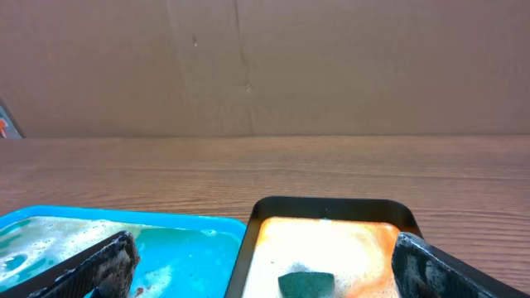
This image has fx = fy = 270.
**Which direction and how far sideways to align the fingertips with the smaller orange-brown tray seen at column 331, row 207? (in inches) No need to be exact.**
right by 3 in

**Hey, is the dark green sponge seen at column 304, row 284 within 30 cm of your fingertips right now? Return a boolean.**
true

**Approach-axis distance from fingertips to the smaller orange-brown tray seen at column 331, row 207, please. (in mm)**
215 mm

